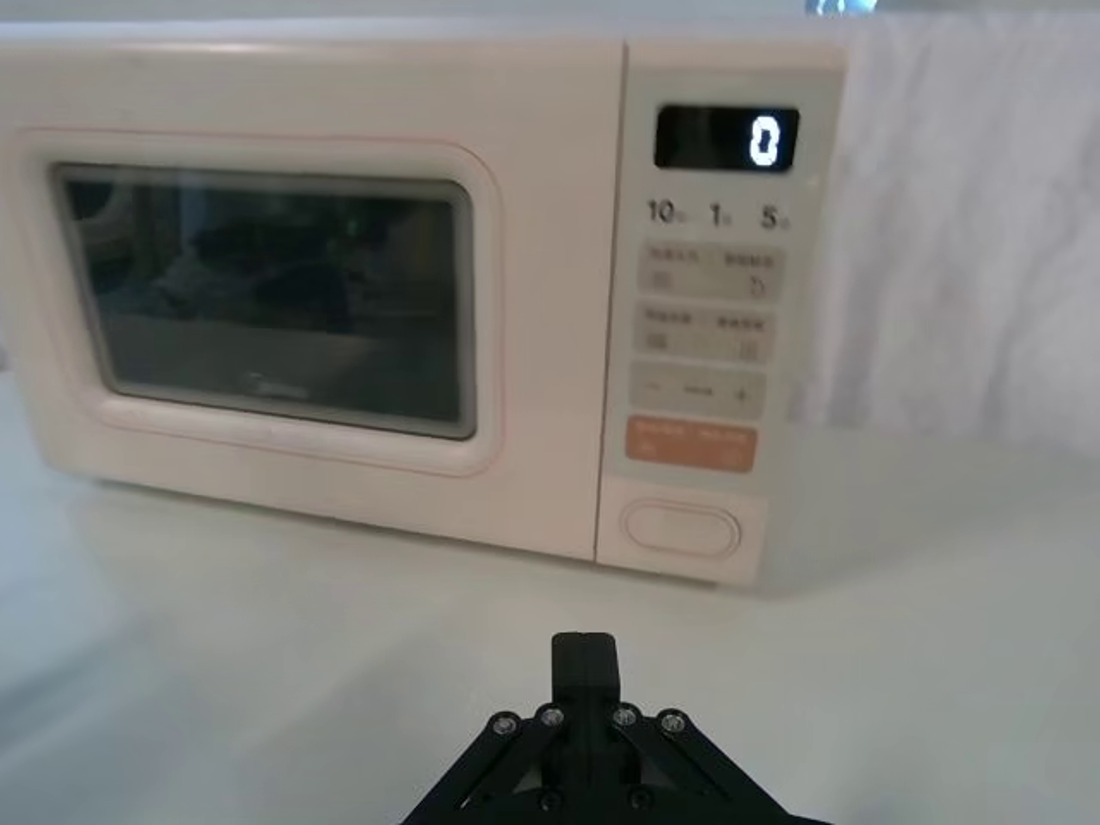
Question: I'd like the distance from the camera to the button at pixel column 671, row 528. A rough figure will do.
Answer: around 33 centimeters

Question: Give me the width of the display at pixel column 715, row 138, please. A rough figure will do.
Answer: around 2 centimeters

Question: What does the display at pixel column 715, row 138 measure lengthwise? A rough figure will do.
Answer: around 5 centimeters

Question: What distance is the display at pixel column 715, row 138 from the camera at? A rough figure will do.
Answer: around 25 centimeters

